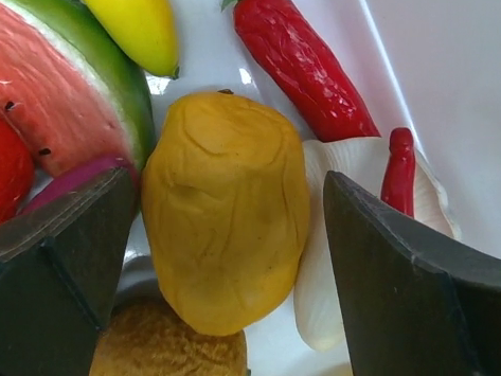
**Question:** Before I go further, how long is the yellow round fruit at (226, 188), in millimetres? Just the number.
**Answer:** 85

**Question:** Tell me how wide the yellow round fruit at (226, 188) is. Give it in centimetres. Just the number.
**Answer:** 5.8

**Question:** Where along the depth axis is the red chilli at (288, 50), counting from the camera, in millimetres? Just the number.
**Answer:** 173

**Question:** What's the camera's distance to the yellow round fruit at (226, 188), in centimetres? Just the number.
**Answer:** 14.9

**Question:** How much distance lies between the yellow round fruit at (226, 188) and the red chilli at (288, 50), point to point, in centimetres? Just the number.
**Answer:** 5.9

